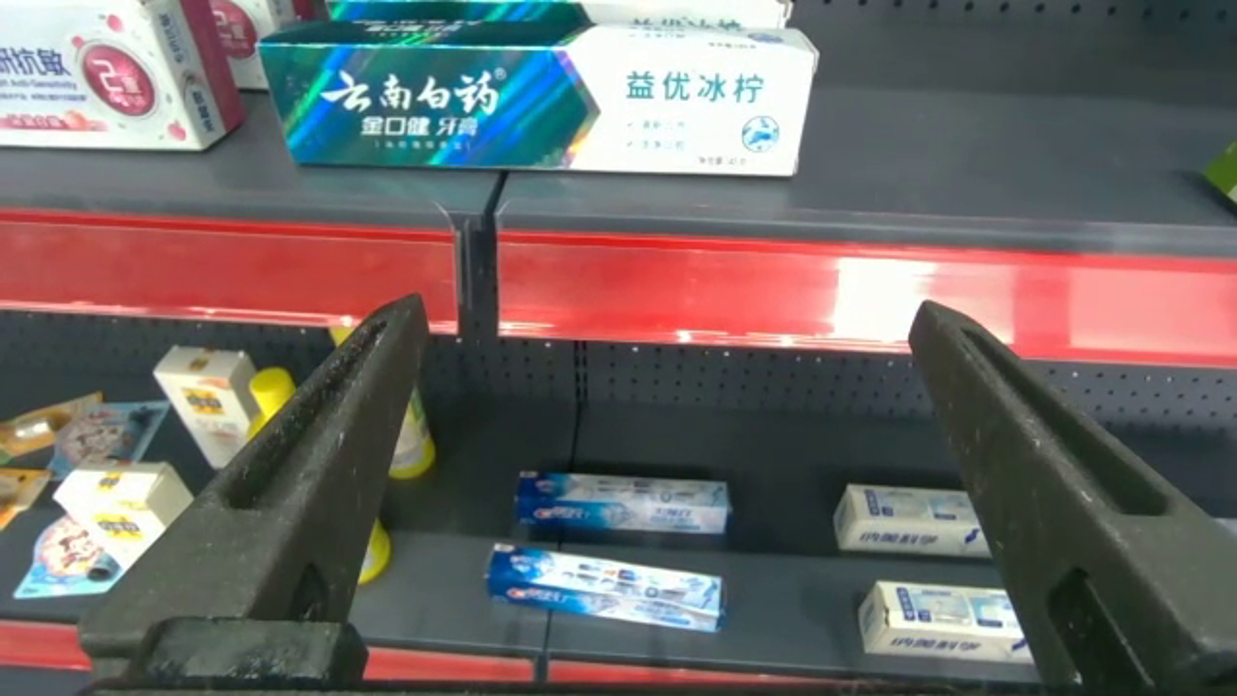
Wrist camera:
Q1. How wide does the hand have to open to take the toothpaste box seen at (538,579)?
(A) 2.3 centimeters
(B) 9.6 centimeters
(C) 4.7 centimeters
(D) 19.4 centimeters
A1. C

Q2. Please tell me how long the toothpaste box seen at (538,579) is.
(A) 19.9 centimeters
(B) 10.2 centimeters
A2. A

